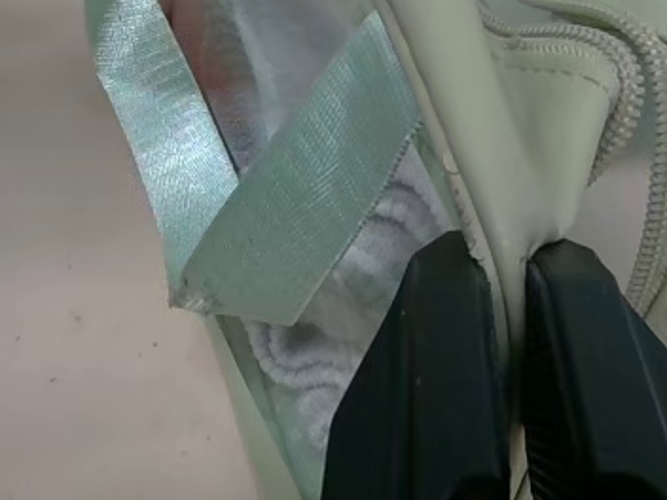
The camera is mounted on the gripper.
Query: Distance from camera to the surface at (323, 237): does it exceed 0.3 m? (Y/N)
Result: N
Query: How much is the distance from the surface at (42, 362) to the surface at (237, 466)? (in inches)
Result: About 2.4 in.
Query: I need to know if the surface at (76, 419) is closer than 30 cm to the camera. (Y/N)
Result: Y
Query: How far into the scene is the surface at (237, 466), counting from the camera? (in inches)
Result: It's 8.1 in away.
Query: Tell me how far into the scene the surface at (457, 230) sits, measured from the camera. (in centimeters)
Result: Approximately 8.7 cm.
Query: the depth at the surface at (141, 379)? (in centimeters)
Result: Looks like 21.6 cm.
